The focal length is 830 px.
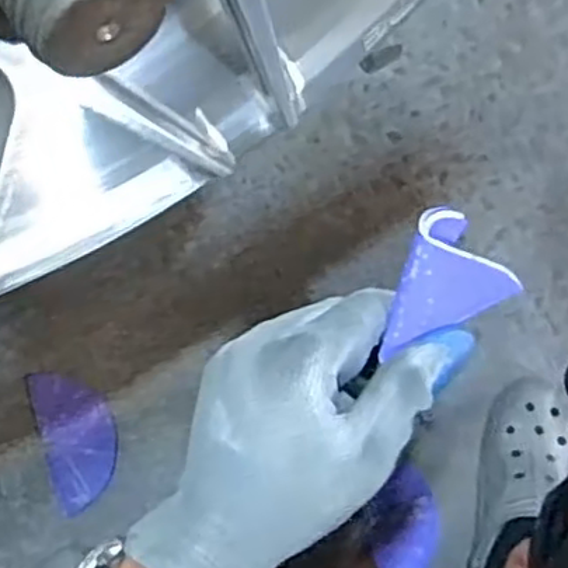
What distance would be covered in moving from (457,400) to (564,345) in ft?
0.41

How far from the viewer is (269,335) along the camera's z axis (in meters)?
0.35

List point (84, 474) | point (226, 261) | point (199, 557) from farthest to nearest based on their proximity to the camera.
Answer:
point (226, 261) → point (84, 474) → point (199, 557)

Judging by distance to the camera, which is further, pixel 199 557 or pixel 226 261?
pixel 226 261

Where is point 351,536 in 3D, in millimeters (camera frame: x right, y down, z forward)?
(64, 245, 799)

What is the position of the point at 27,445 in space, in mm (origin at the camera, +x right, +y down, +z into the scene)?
(-261, 164, 820)

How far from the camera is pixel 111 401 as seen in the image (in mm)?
834

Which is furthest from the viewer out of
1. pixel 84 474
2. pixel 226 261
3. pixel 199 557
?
pixel 226 261

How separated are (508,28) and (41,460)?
70.4cm

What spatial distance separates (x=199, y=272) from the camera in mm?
889

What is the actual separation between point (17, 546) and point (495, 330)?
528 millimetres

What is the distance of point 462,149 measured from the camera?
0.94 meters

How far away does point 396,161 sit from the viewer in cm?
93.7

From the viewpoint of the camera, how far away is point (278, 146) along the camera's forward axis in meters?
0.93

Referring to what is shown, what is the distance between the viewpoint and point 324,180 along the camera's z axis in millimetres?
935

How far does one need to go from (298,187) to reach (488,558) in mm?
433

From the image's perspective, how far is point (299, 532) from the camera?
0.34m

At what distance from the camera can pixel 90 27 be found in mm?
193

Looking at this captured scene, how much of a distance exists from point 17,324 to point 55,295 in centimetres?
5.0

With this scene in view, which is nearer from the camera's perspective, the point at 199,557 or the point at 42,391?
the point at 199,557

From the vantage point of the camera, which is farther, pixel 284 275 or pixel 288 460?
pixel 284 275

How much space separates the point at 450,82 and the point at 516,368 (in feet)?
1.11

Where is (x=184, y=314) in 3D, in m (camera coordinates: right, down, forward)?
(-0.107, 0.034, 0.877)
